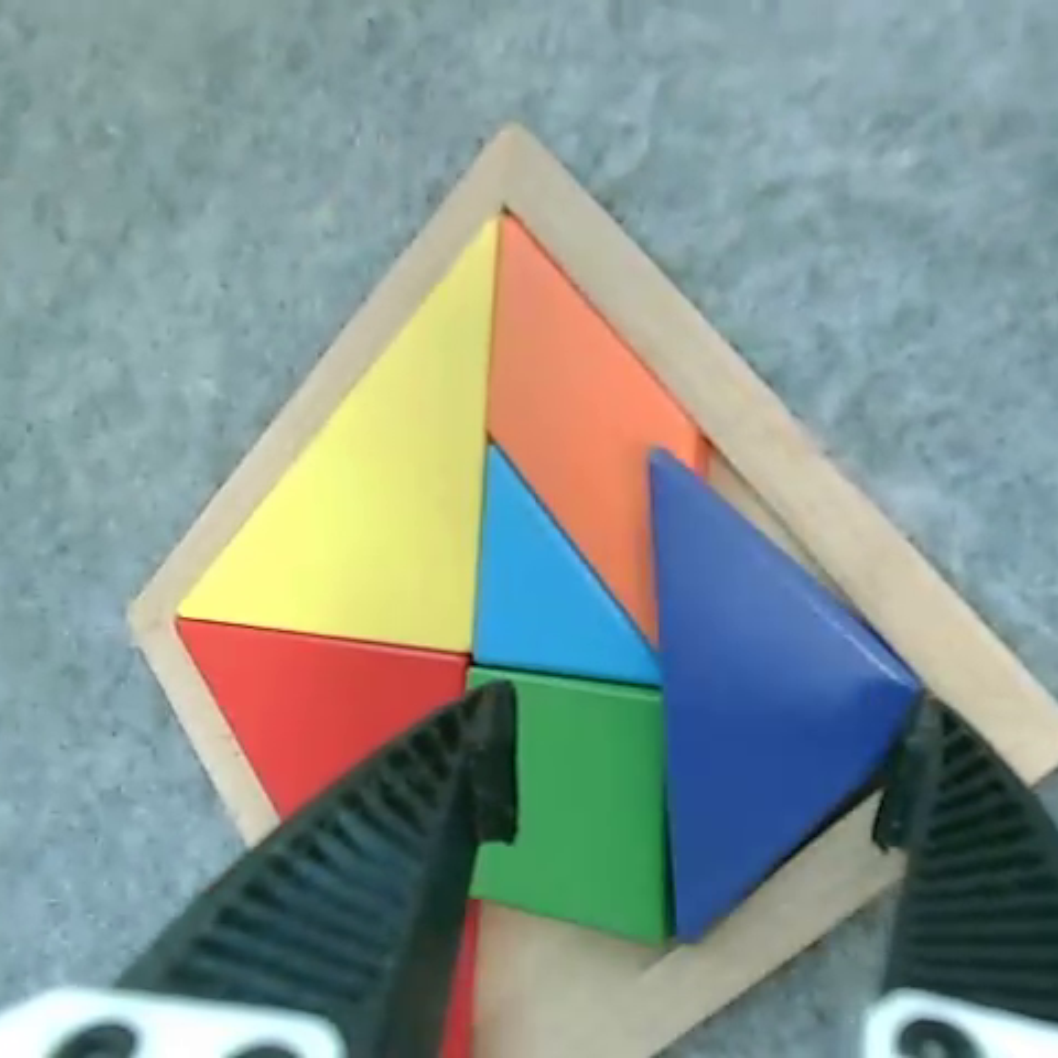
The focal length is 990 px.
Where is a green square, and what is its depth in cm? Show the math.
Pixel: (583, 805)
Opposite edges: (567, 676), (570, 919)
Span in the image = sqrt((570 - 567)^2 + (919 - 676)^2) = 243 px
Physical span ≈ 3.5 cm
Depth = focal length * physical span / span in the image = 990 * 3.5 / 243 = 14.3 cm
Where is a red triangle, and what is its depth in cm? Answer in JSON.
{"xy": [309, 706], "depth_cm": 16.8}
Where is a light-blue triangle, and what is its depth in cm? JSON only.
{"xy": [538, 583], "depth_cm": 14.6}
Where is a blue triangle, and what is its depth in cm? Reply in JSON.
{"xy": [759, 686], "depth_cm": 13.0}
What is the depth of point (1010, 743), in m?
0.116
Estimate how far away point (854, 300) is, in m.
0.134
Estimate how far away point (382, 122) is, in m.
0.179
